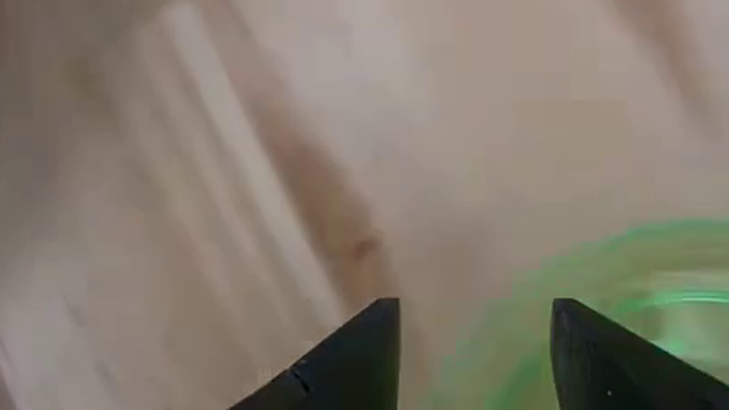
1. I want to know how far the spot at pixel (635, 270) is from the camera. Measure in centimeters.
around 15 centimeters
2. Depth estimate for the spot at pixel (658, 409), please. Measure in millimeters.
around 62 millimeters
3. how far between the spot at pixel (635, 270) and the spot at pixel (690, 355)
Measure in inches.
around 1 inch
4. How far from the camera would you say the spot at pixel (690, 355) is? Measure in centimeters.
around 14 centimeters
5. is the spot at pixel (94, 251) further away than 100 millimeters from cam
yes
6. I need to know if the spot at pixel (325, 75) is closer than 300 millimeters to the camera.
yes
